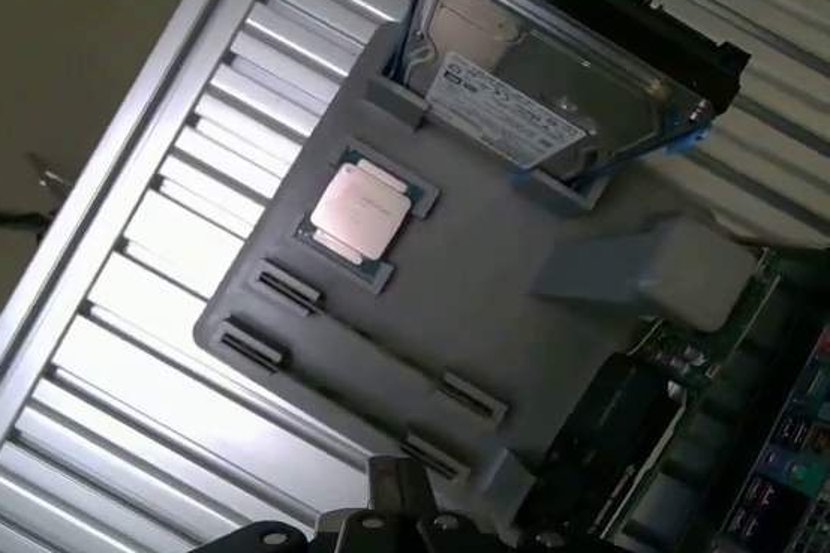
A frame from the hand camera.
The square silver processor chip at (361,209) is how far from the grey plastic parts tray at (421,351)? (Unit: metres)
about 0.082 metres
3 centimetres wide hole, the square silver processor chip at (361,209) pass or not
nope
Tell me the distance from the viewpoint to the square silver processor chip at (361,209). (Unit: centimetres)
about 30.5 centimetres
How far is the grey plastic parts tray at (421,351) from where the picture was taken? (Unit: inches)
about 12.4 inches
